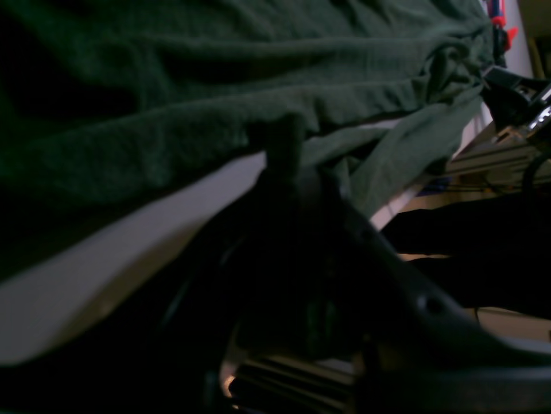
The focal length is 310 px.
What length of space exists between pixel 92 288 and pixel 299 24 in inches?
6.65

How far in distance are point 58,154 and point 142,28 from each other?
0.06m

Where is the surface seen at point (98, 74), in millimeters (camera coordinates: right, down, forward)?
(-58, -43, 105)

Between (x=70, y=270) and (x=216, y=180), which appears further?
(x=216, y=180)

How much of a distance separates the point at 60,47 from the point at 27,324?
0.08 m

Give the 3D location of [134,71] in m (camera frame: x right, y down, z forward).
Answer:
(-0.049, -0.048, 0.113)

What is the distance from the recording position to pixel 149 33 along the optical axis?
120 mm

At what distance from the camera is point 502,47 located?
1.750 ft

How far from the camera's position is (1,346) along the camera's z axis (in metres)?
0.09

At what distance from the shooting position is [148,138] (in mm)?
113

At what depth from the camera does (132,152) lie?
10.9 cm

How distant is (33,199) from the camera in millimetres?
90

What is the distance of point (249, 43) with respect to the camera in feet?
0.49

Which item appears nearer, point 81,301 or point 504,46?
point 81,301

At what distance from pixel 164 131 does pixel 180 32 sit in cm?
4.5

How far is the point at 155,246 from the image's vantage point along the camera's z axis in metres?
0.12

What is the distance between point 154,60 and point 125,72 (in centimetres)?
1.3

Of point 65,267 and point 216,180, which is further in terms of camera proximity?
point 216,180

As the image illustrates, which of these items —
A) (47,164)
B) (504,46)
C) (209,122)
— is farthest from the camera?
(504,46)

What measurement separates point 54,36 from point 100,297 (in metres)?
0.08

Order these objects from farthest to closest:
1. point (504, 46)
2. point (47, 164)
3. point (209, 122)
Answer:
point (504, 46), point (209, 122), point (47, 164)

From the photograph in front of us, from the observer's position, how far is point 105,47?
108 millimetres

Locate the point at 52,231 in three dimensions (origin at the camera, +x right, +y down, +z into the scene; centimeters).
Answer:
(-6.7, 0.7, 9.7)
